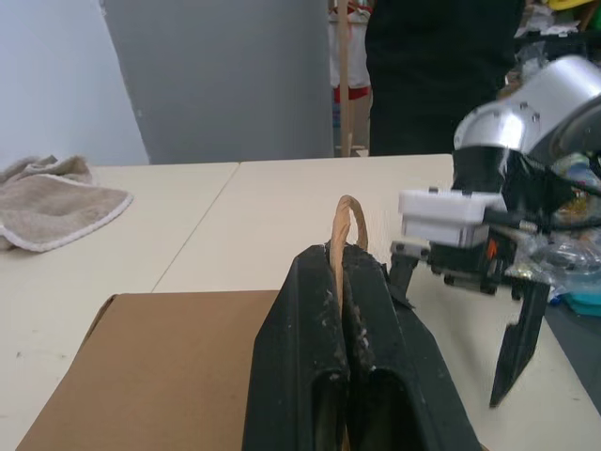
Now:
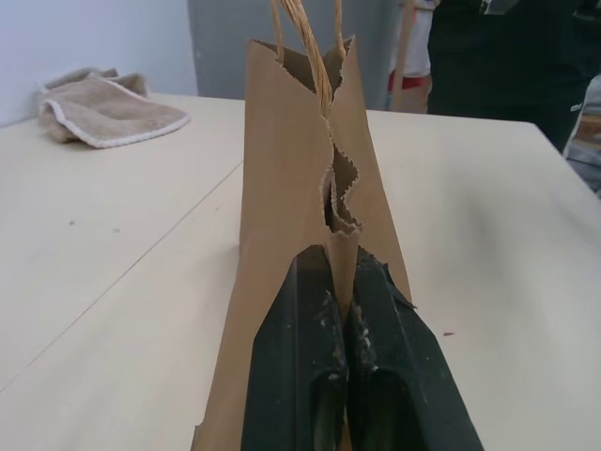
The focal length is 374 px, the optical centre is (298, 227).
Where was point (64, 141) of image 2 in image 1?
[5, 249]
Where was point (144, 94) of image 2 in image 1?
[86, 173]
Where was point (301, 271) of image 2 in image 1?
on the gripper
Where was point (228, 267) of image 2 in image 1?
hidden
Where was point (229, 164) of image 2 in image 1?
[169, 253]
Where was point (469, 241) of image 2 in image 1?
hidden
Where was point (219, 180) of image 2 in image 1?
[159, 277]
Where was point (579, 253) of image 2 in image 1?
[482, 309]
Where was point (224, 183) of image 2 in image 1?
[164, 279]
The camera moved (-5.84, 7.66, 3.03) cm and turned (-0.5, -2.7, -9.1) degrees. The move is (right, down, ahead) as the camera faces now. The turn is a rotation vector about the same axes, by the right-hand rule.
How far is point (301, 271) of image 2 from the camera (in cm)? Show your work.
Match in image 1: it moves with the camera, so can't triangulate
Depth by eye ≈ 7.1 cm
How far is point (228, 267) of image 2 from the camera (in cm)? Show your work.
Match in image 1: hidden, so can't triangulate
Depth by eye ≈ 26.9 cm
